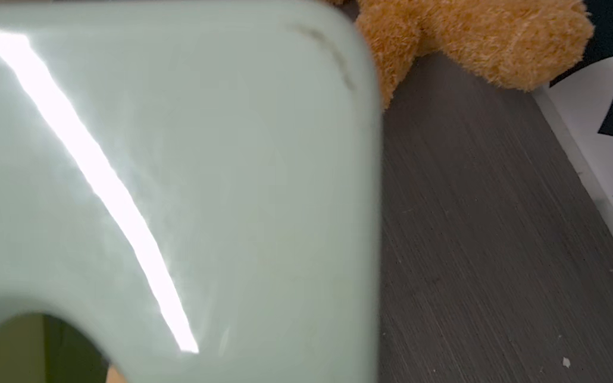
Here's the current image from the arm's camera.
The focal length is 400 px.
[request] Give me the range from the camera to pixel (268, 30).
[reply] 0.050m
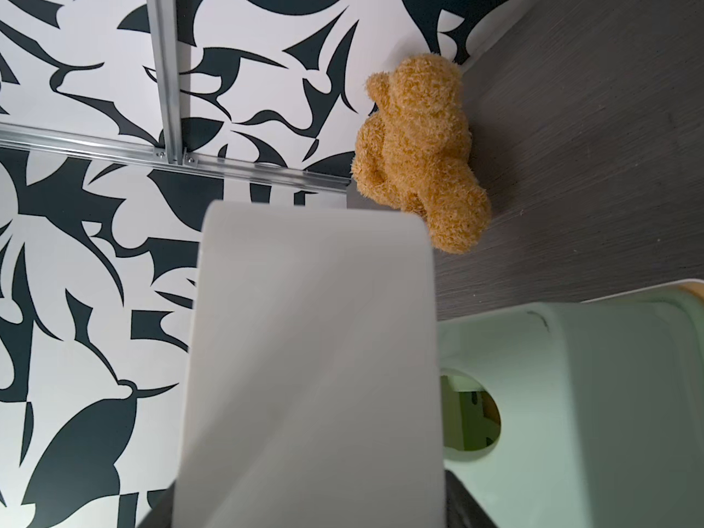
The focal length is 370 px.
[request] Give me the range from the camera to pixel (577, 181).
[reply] 0.385m
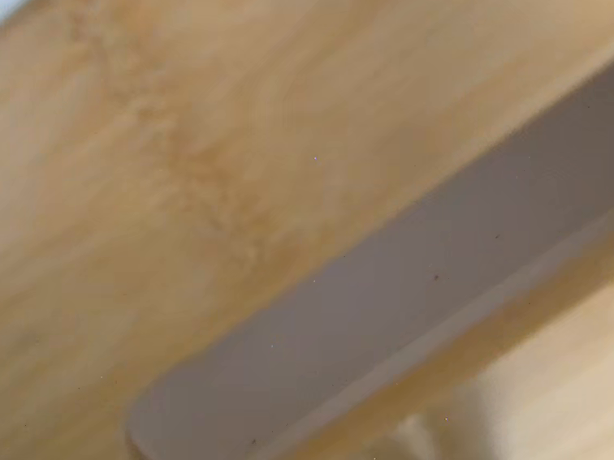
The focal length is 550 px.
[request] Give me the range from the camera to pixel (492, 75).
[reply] 0.067m
